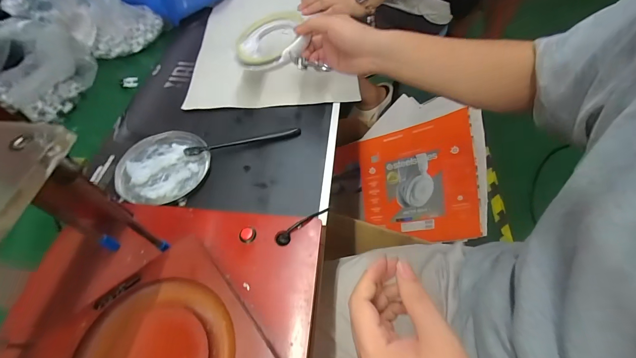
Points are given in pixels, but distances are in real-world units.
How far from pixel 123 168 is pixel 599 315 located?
1.835 ft

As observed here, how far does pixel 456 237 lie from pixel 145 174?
721 mm

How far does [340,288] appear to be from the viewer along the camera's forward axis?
44.8cm

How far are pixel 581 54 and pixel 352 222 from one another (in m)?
0.61

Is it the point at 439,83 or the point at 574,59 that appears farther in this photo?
the point at 439,83

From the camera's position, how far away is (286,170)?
1.397ft

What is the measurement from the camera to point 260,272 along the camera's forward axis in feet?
1.01

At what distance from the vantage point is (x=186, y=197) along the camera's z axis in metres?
0.41

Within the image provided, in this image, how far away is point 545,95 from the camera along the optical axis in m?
0.33

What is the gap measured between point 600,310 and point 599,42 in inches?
9.01

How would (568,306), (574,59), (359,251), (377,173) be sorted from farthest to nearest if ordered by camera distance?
1. (377,173)
2. (359,251)
3. (574,59)
4. (568,306)

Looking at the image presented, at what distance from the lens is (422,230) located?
0.88 m

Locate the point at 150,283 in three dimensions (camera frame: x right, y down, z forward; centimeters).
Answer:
(-15.5, 9.7, 27.3)

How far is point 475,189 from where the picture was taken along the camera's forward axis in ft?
2.57

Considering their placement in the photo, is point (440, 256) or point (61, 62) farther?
point (61, 62)

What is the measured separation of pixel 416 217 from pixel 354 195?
0.23m

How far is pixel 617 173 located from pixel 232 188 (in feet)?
1.31

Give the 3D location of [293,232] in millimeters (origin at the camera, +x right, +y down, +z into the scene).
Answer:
(-27, 59, 328)

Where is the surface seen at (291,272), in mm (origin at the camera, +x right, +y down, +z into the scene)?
(-28, 97, 305)

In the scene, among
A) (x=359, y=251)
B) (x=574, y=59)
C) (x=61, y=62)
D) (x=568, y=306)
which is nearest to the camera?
(x=568, y=306)

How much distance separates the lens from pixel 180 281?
27.4 centimetres

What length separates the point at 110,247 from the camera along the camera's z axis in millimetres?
314

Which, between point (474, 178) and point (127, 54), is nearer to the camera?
point (127, 54)
